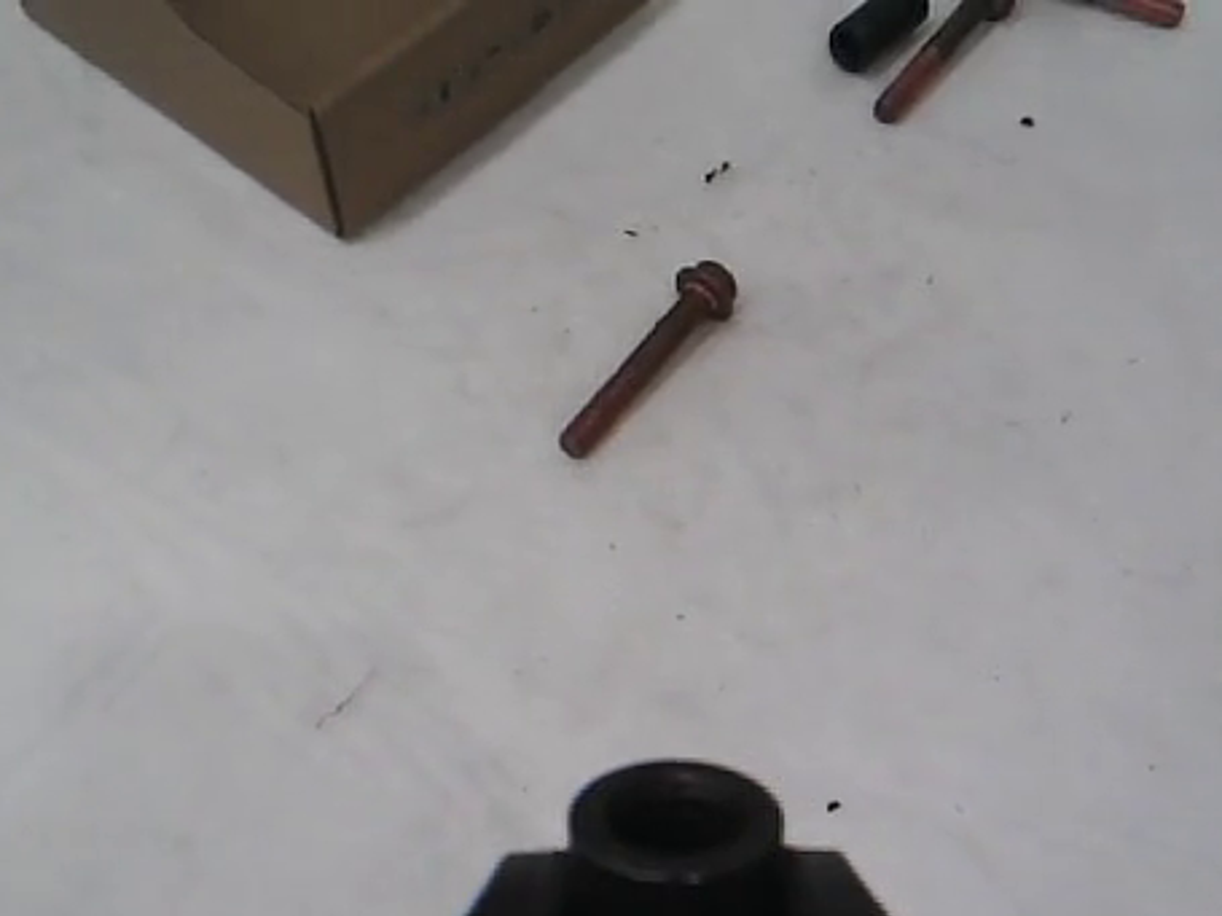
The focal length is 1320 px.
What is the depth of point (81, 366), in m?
0.39
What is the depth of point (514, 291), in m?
0.41
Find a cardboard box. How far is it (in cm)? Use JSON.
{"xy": [342, 100], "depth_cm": 37.5}
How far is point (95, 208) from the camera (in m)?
0.42
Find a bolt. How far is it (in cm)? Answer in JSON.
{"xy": [705, 283], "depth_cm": 40.0}
